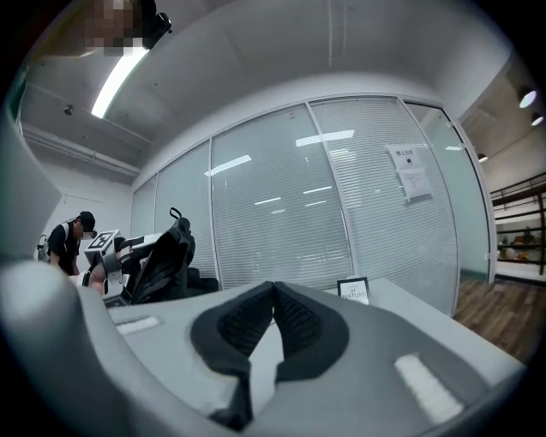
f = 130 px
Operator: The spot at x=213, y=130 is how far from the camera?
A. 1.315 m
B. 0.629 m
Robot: A
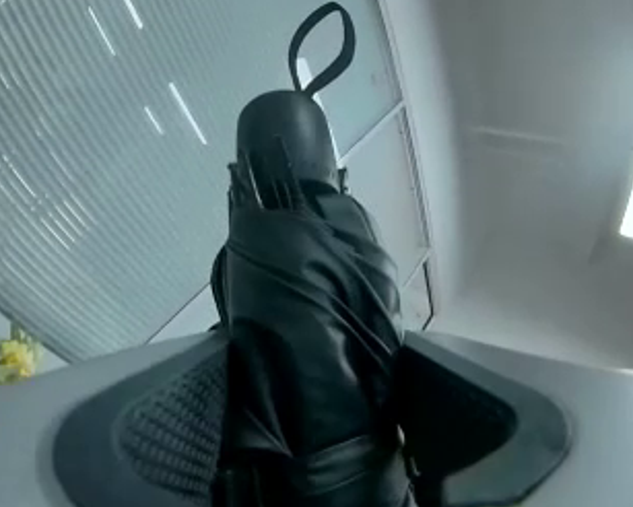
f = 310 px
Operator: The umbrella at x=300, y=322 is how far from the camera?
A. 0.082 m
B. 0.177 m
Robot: A
